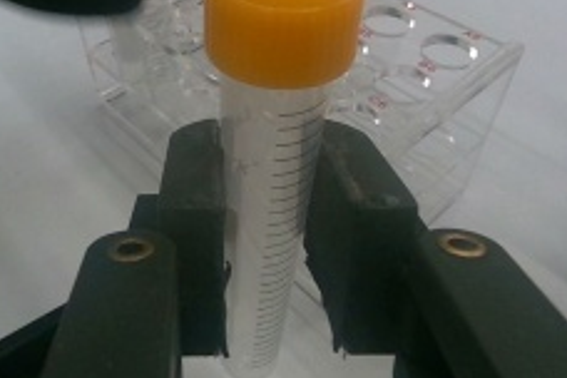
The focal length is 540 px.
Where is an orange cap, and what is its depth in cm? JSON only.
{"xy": [284, 11], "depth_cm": 6.1}
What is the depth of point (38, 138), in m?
0.256
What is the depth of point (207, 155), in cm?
8.5
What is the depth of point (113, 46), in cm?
23.3
